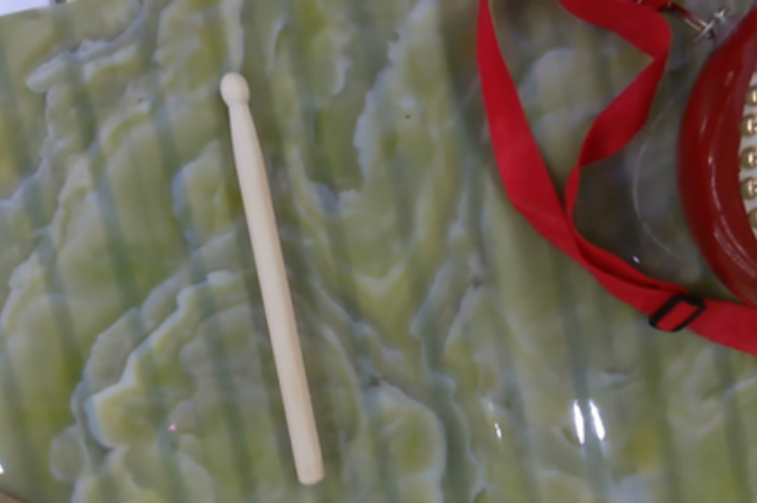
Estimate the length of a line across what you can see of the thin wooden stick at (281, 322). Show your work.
Actual span ~ 22.7 cm
Opposite edges: (232, 75), (313, 482)
Span in the image = sqrt((313 - 232)**2 + (482 - 75)**2) = 415 px
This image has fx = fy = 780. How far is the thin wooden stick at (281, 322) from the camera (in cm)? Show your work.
Depth = focal length * actual span / span in the image = 780 * 22.7 / 415 = 42.7 cm
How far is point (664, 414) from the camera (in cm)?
44.6
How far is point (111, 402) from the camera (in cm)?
44.8
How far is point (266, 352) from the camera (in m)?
0.444
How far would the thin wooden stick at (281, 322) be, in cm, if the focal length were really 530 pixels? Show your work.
Depth = focal length * actual span / span in the image = 530 * 22.7 / 415 = 29.0 cm
